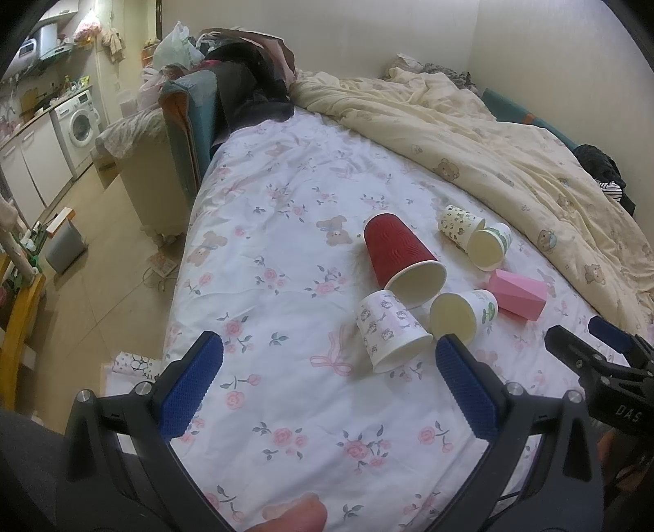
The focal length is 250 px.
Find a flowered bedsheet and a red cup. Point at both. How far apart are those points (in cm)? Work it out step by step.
Flowered bedsheet: pixel (296, 414), depth ≈ 21.3 cm
Red cup: pixel (407, 270), depth ≈ 26.5 cm
Difference in the image plane ≈ 18.3 cm
Depth difference = 26.5 - 21.3 = 5.2 cm
Straight-line distance = √(difference in the image plane² + depth difference²) = √(18.3² + 5.2²) = 19.0 cm
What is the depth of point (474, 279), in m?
0.362
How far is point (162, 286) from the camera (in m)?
0.811
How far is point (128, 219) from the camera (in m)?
1.026
